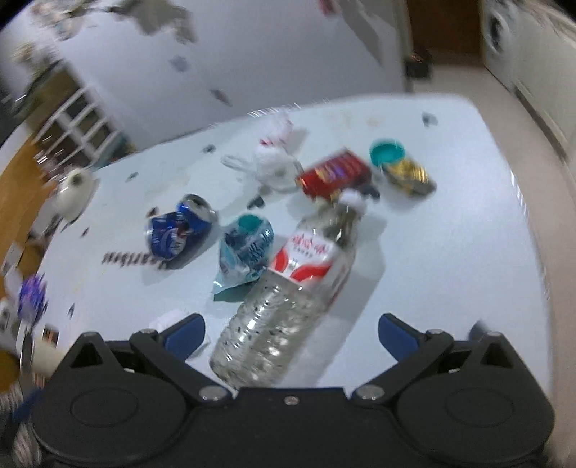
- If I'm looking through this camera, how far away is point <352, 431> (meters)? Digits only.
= 0.044
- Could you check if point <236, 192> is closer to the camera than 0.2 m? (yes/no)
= No
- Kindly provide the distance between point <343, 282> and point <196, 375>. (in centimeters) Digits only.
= 22.8
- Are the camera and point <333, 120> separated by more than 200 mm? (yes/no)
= Yes
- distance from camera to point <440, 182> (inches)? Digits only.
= 11.8
